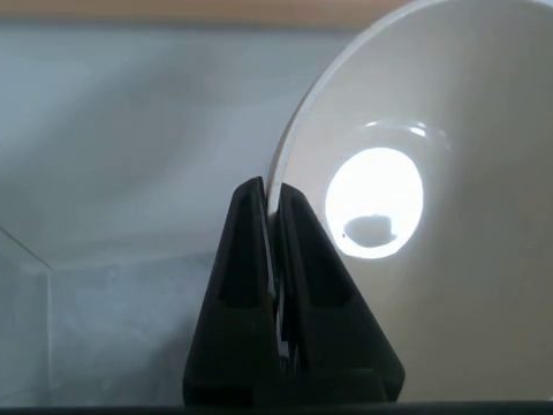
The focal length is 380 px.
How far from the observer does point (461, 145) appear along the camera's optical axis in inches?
7.58

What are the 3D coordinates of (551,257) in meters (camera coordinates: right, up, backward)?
(0.124, -0.023, -0.179)

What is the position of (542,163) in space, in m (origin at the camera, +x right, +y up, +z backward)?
(0.120, 0.020, -0.180)

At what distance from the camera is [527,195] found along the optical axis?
7.33 inches

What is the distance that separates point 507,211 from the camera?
0.192 meters

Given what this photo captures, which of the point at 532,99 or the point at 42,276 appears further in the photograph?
the point at 42,276

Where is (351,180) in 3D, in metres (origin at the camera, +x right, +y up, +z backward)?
(0.037, 0.013, -0.189)

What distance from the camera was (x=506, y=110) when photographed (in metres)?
0.179

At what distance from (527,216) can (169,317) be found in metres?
0.770

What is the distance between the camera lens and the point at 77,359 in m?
0.749

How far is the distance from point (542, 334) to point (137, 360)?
795 mm

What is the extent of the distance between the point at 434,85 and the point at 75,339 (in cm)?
84.1

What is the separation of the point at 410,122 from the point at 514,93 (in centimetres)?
4.3

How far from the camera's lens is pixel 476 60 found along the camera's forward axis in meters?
0.166

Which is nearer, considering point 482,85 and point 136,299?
point 482,85

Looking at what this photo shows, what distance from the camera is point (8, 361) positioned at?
1.748 ft

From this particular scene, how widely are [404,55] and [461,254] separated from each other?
4.06 inches

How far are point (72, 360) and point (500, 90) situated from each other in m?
0.865

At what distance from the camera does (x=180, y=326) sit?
824 mm

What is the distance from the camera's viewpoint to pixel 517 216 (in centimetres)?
19.0

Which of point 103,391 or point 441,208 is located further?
point 103,391
